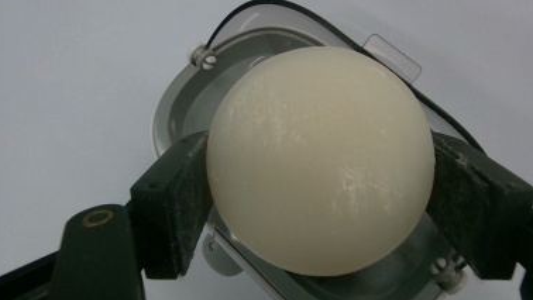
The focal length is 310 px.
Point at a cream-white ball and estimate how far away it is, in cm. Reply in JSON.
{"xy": [322, 155], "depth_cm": 7.4}
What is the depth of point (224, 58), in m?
0.13
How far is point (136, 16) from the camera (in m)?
0.19
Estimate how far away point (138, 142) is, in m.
0.18
